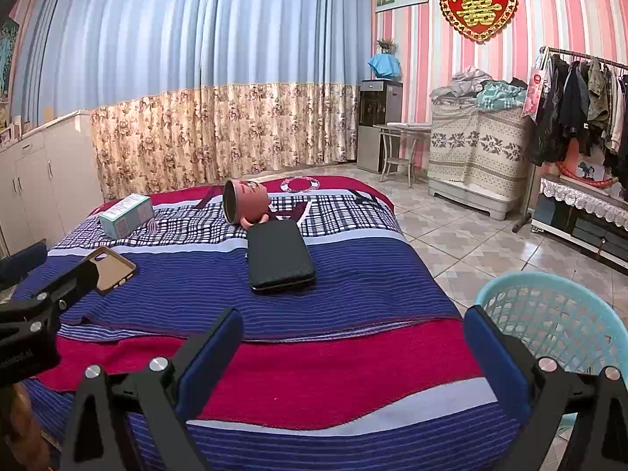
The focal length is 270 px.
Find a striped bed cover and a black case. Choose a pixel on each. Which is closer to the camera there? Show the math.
Striped bed cover: at (354, 393), depth ≈ 18.8 cm
Black case: at (280, 264), depth ≈ 32.3 cm
Depths: 18.8 < 32.3
Closer to the camera: striped bed cover
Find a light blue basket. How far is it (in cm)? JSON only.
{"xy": [562, 321], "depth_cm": 31.5}
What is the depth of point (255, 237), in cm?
37.9
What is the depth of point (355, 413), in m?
0.172
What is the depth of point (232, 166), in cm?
241.0
